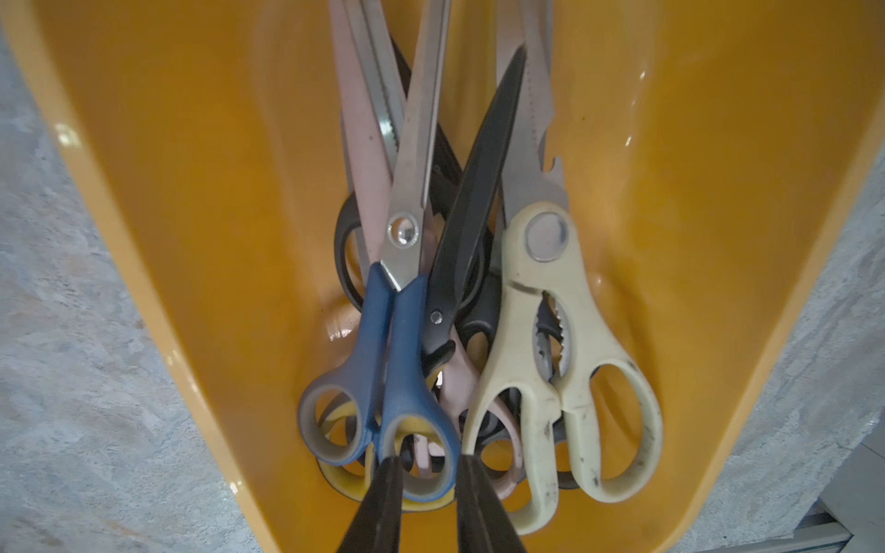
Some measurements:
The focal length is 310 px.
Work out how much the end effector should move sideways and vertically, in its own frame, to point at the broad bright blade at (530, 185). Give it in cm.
3.3 right; 6.9 up
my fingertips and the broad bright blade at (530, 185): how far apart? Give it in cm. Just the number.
9.1
